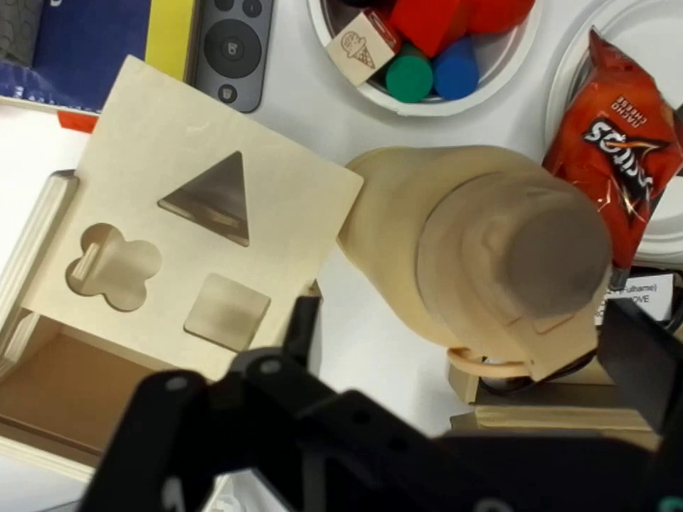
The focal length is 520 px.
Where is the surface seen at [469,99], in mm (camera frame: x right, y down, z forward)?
(86, -105, 346)

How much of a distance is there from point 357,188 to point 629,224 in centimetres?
23.6

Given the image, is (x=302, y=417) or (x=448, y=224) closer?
(x=302, y=417)

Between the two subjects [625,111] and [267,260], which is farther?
[625,111]

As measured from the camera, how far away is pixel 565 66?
0.40m

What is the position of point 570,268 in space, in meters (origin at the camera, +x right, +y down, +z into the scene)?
(0.077, 0.004, 0.173)

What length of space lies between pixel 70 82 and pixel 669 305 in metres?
0.47

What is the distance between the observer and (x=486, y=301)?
17.9cm

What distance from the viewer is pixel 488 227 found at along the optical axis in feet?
0.58

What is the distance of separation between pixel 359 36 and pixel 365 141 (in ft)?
0.36

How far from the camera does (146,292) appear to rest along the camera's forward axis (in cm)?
27.3

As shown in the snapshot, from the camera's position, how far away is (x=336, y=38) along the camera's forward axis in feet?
0.99

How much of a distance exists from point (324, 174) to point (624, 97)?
23.3cm

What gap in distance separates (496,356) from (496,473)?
0.12 meters

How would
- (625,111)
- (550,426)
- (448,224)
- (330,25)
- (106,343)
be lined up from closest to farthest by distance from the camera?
(448,224)
(330,25)
(625,111)
(106,343)
(550,426)

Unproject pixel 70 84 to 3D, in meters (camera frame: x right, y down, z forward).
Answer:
(-0.166, -0.106, 0.328)

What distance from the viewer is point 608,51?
1.239 feet

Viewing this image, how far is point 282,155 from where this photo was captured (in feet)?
0.88

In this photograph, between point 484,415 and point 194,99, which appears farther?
point 484,415

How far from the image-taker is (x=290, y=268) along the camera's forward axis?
280 millimetres

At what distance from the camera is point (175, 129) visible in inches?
10.26

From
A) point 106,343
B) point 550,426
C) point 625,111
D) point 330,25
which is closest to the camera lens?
point 330,25

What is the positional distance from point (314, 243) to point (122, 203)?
0.321 feet
